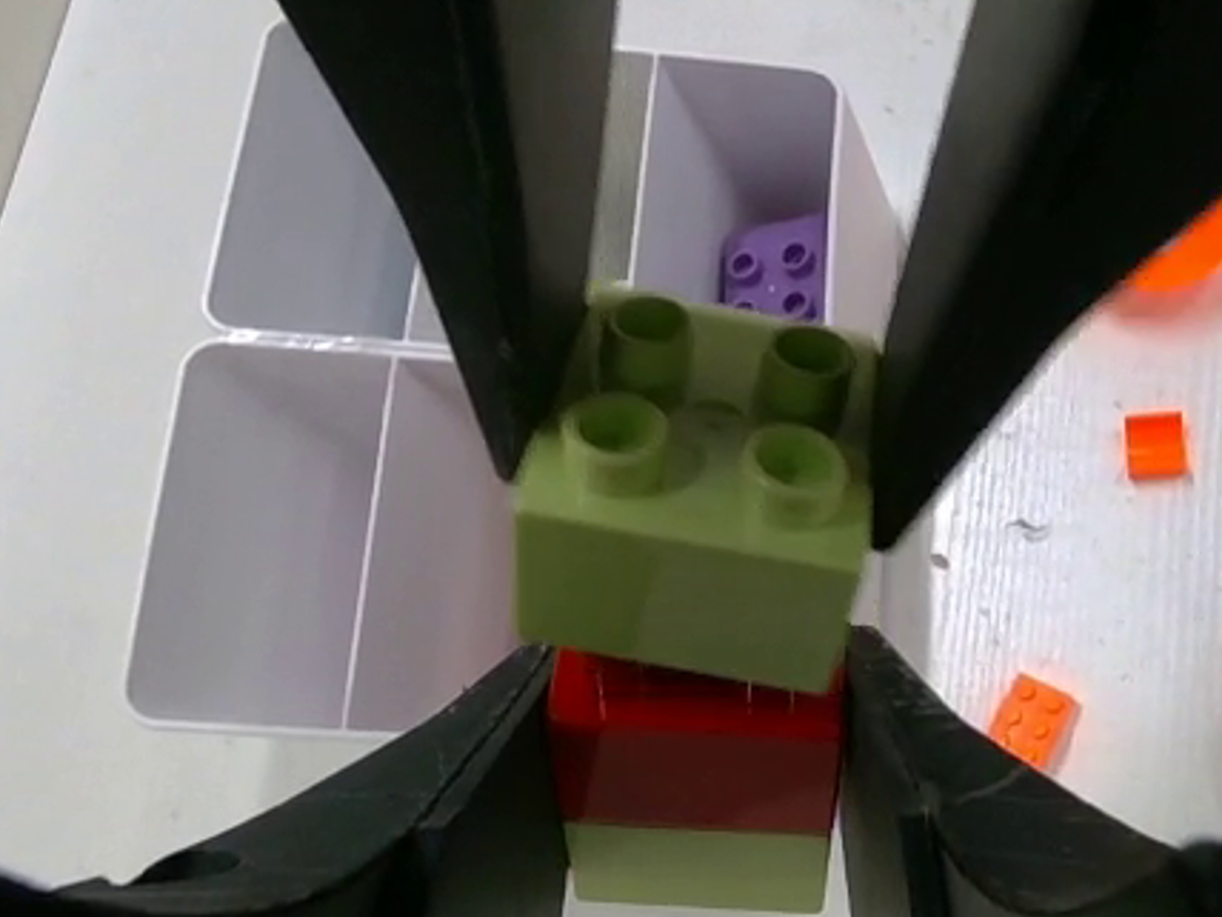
Prompt: Starting at the camera, which would the arm touch after the longer straight move, the purple brick at column 772, row 267 or the green brick at column 695, row 478?
Response: the purple brick

Prompt: In OpenGL-style texture coordinates with v = 0 at the bottom of the image, which has the smaller v, the purple brick at column 772, row 267 or the green brick at column 695, row 478?
Response: the green brick

